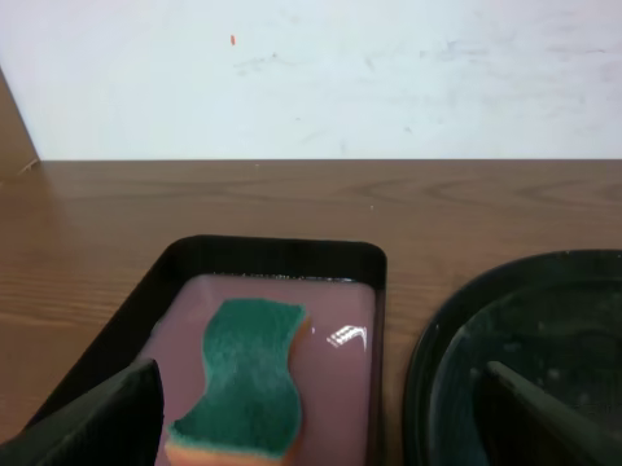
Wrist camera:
Need to know the nearer one: the point at x=103, y=322 or the point at x=314, y=425.

The point at x=314, y=425.

Tell me how far it is between the point at x=489, y=69 and the point at x=306, y=408. A rough figure will do. Spell it out.

Four hundred fifty-two millimetres.

Locate the dark red rectangular tray with one point.

x=277, y=253

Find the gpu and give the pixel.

Can't see any gpu.

Quick one: depth of the green sponge? A rough figure will do. Spell it out.

Two hundred fifty-nine millimetres.

